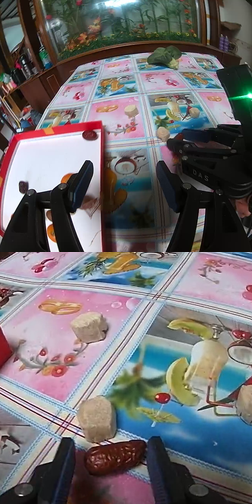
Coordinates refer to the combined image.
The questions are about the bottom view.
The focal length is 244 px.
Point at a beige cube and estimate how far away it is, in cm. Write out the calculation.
Location: (97, 418)
Edges: (80, 427), (115, 412)
Size in pixels = √((115 − 80)² + (427 − 412)²) = 38 px
Physical size ≈ 2.1 cm
Distance from the camera = focal length × physical size ÷ size in pixels = 244 × 2.1 ÷ 38 = 13.5 cm
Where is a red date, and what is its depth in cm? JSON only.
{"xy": [115, 462], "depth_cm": 11.6}
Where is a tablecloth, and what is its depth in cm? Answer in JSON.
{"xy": [231, 289], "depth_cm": 21.4}
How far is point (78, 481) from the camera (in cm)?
12.2
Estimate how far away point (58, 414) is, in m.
0.153
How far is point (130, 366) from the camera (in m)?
0.169
